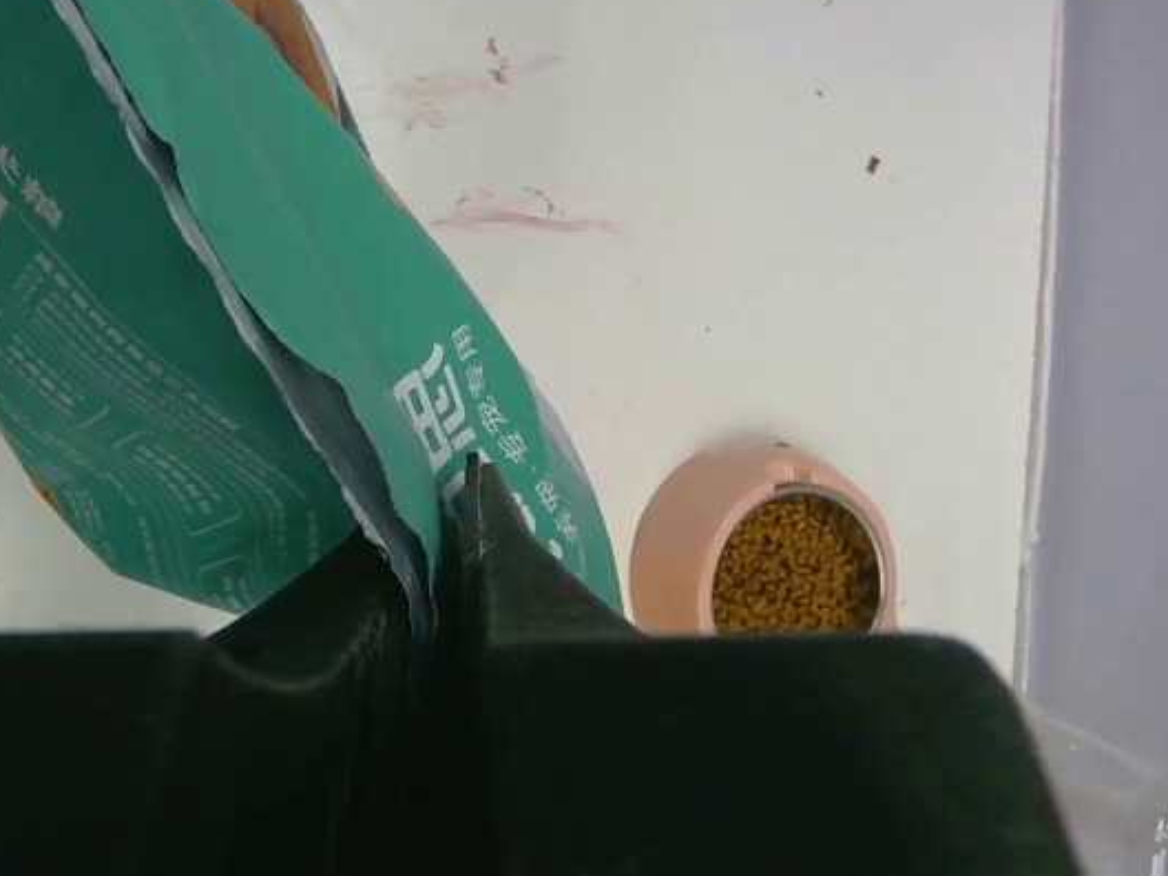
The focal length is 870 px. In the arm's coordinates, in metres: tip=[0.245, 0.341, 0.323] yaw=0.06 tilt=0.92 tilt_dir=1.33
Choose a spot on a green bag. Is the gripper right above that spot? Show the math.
Green bag: at (228, 359)
Where the gripper would land: (253, 405)
Error right in the picture ≈ -0.035 m
Error up in the picture ≈ 0.021 m
Picture right, in the arm's axes = (cos(yaw), sin(yaw)) = (cos(0.06), sin(0.06)) = (0.998, 0.060)
Picture up, in the arm's axes = (-sin(yaw), cos(yaw)) = (-0.060, 0.998)
Move = error right × picture right + error up × picture up = -0.035 × (0.998, 0.060) + 0.021 × (-0.060, 0.998) = (-0.036, 0.019) m
Goal = tip + move = (0.245, 0.341) + (-0.036, 0.019) = (0.209, 0.360) m
Distance to move = √((-0.036)² + 0.019²) = 0.041 m
Lined up (within 0.02 m)? 0.041 ≥ 0.02, so no
